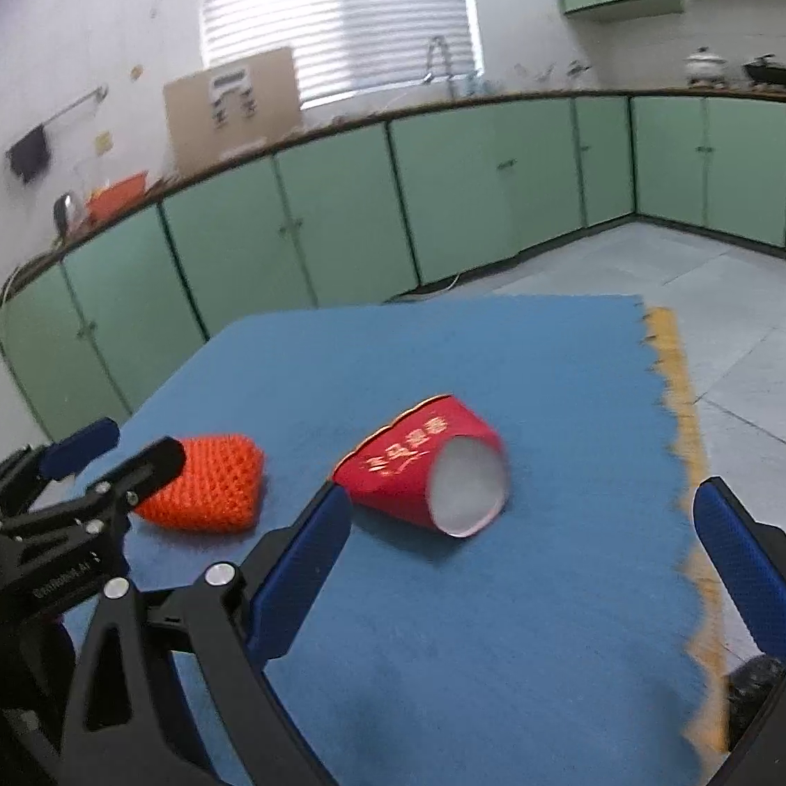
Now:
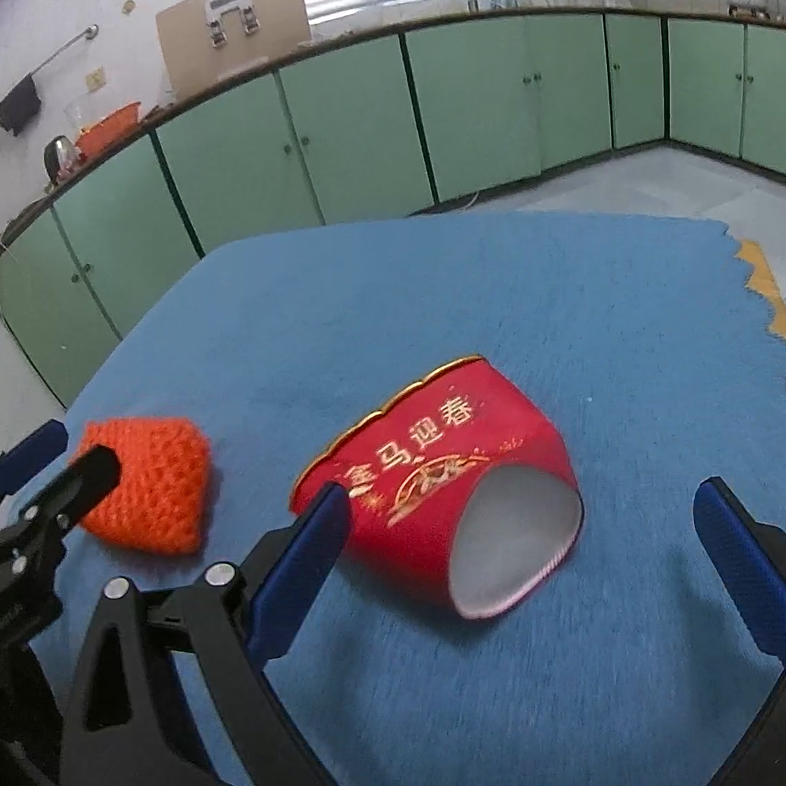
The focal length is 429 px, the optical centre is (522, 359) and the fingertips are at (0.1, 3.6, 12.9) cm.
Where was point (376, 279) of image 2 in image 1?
[372, 353]
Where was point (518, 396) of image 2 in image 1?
[477, 418]
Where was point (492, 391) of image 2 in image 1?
[460, 414]
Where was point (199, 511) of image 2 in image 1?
[255, 499]
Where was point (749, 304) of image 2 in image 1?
[642, 354]
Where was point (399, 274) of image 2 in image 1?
[389, 350]
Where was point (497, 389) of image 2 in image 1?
[463, 413]
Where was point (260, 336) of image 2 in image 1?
[288, 391]
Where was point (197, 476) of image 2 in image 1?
[256, 473]
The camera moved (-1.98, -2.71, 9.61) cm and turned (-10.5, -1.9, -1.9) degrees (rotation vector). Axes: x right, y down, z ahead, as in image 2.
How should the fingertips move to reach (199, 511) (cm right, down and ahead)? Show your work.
In image 1: (255, 499)
Lens distortion: too large to triangulate
Estimated depth: about 13.6 cm
Right of the camera: about -13.8 cm
Down from the camera: about 6.5 cm
Offset = (right, down, depth) - fingertips = (-13.8, 6.5, 13.6) - (0.1, 3.6, 12.9) = (-13.9, 2.9, 0.7) cm
Between the fingers? no
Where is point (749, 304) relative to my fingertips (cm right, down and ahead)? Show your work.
In image 1: (642, 354)
Lens distortion: too large to triangulate
Estimated depth: about 20.1 cm
Right of the camera: about 11.9 cm
Down from the camera: about -2.9 cm
Offset = (right, down, depth) - fingertips = (11.9, -2.9, 20.1) - (0.1, 3.6, 12.9) = (11.8, -6.5, 7.2) cm
Between the fingers? no
